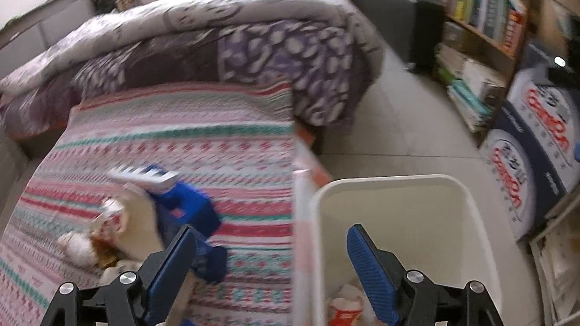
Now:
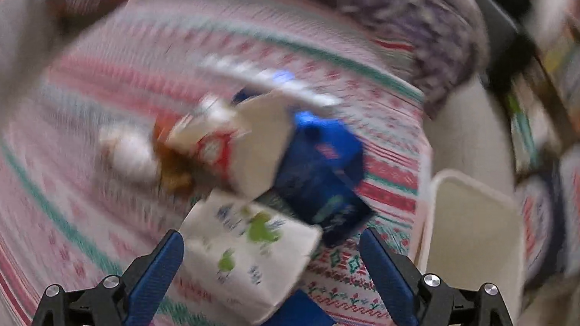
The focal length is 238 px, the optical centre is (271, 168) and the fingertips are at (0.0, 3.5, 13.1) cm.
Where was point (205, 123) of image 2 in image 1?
[103, 216]
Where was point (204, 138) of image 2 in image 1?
[102, 226]
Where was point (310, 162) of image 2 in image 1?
[170, 225]
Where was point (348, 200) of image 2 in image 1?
[201, 247]
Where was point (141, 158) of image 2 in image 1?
[84, 250]
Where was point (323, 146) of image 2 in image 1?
[174, 210]
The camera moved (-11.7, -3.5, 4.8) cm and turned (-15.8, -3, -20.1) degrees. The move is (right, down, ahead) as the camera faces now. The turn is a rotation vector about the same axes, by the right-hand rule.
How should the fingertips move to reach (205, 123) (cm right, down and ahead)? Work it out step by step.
Same point in image 1: (103, 216)
Lens distortion: too large to triangulate
Depth by eye ~ 15.2 cm
Right of the camera ~ -4.4 cm
Down from the camera ~ -3.0 cm
From the fingertips = (right, down, depth) - fingertips = (-4.4, -3.0, 15.2) - (0.0, 3.5, 13.1) = (-4.4, -6.5, 2.1) cm
Between the fingers? no
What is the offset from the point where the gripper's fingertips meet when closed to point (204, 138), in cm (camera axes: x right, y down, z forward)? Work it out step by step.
Same point in image 1: (102, 226)
Lens distortion: too large to triangulate
Depth by eye ~ 14.9 cm
Right of the camera ~ -4.3 cm
Down from the camera ~ -2.0 cm
From the fingertips = (right, down, depth) - fingertips = (-4.3, -2.0, 14.9) - (0.0, 3.5, 13.1) = (-4.3, -5.5, 1.8) cm
Between the fingers? no
